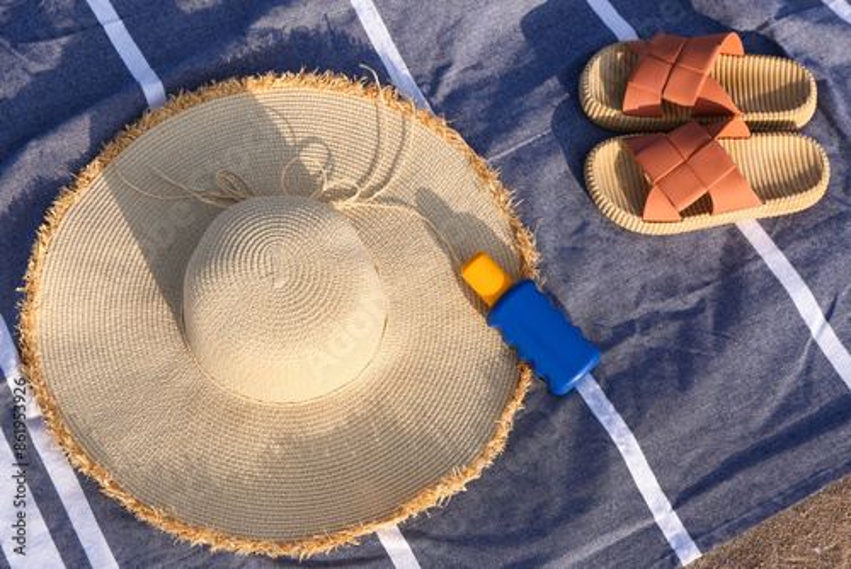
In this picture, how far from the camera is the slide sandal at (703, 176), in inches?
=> Around 41.0 inches
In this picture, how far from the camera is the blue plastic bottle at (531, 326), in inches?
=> Around 38.7 inches
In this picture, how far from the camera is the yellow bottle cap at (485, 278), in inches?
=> Around 38.7 inches
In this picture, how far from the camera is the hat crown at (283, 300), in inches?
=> Around 34.2 inches
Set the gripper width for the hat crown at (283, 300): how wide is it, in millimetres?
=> Around 190 millimetres
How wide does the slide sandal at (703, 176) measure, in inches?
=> Around 4.4 inches
